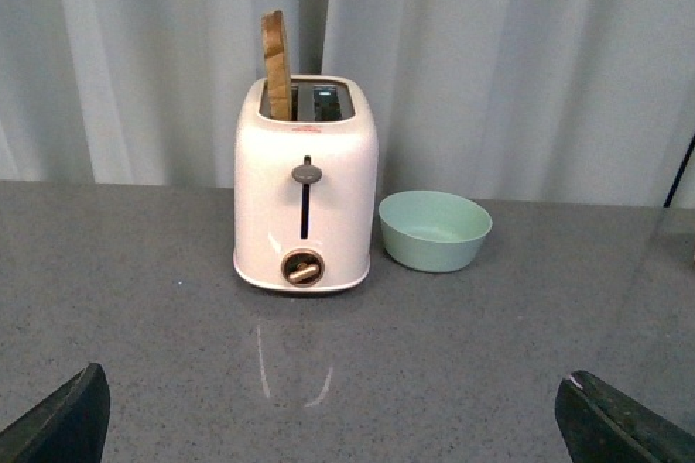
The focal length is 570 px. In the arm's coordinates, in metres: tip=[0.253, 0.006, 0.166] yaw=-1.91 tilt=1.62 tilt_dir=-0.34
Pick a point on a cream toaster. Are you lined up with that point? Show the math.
Cream toaster: pixel (304, 170)
Going straight down, the gripper lands: below the image
Error right in the image ≈ 0.016 m
Error up in the image ≈ 0.358 m
Image right, in the arm's axes = (cos(yaw), sin(yaw)) = (cos(-1.91), sin(-1.91)) = (-0.333, -0.943)
Image up, in the arm's axes = (-sin(yaw), cos(yaw)) = (0.943, -0.333)
Move = error right * image right + error up * image up = 0.016 * (-0.333, -0.943) + 0.358 * (0.943, -0.333) = (0.332, -0.134) m
Target = tip + move = (0.253, 0.006) + (0.332, -0.134) = (0.585, -0.128) m
Length of the move = sqrt(0.332^2 + (-0.134)^2) = 0.358 m
Lined up (within 0.02 m)? 0.358 >= 0.02, so no
